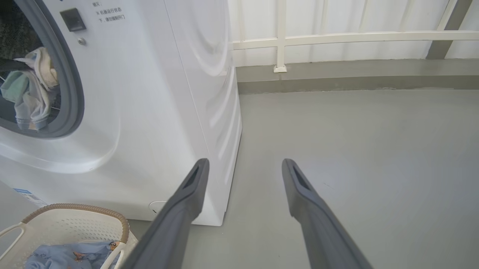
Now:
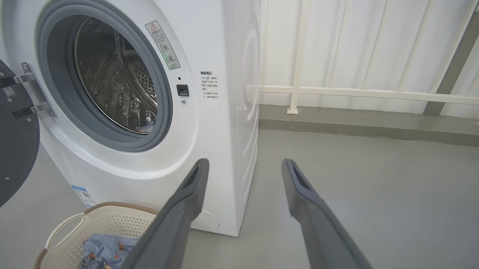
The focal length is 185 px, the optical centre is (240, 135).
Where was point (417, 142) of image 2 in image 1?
[422, 89]
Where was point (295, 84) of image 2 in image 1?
[280, 34]
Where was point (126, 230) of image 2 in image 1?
[85, 233]
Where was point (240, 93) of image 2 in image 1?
[183, 22]
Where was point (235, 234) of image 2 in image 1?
[219, 223]
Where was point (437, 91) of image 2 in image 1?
[445, 27]
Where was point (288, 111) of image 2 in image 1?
[275, 70]
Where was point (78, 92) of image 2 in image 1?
out of view
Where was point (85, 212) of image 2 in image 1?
[24, 221]
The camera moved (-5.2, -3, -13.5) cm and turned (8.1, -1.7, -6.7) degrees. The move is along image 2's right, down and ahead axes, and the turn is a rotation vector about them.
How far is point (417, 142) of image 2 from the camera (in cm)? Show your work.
Same point in image 1: (422, 89)
Lens distortion: too large to triangulate
Estimated depth ≈ 93.8 cm
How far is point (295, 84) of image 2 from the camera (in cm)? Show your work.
Same point in image 1: (280, 34)
Lens distortion: small
Without the rotation = (280, 34) rotated by (-8.1, 1.7, 6.7) degrees = (293, 70)
Shift in y = 70 - 84 = -14 px
Pixels from centre = 70 - 135 = -65 px
Depth = (focal length * move down - pixels from centre * move ahead) / shift = (185 * (-3) - (-65) * (-13.5)) / (-14) = (-555 - 877.5) / (-14) = -1432.5 / (-14) = 102.3 cm
